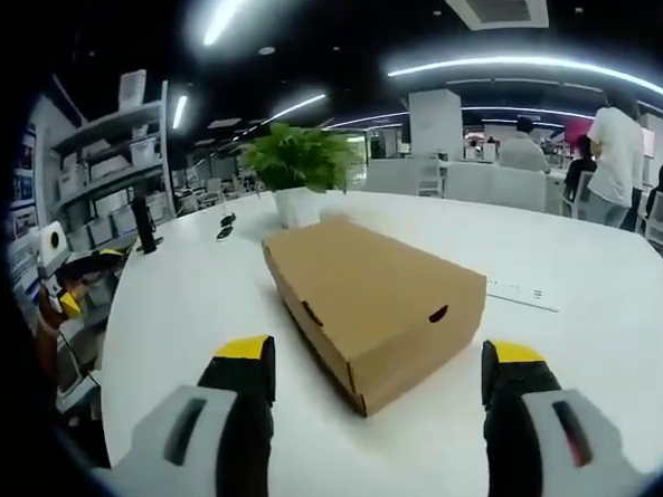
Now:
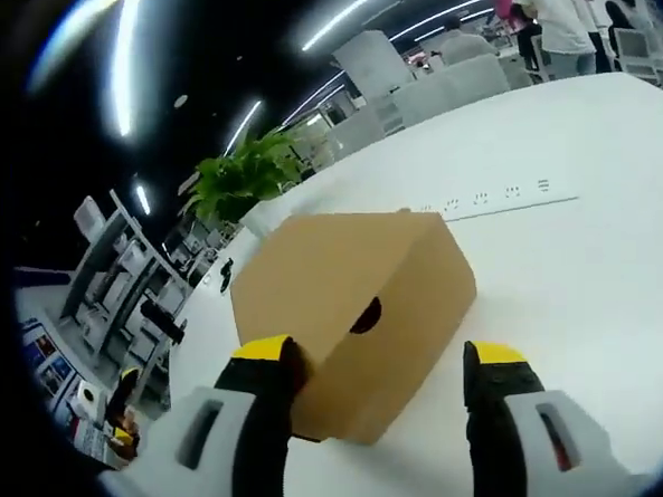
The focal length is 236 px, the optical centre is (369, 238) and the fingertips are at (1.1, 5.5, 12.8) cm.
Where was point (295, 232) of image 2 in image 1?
[346, 234]
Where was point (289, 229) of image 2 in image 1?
[338, 227]
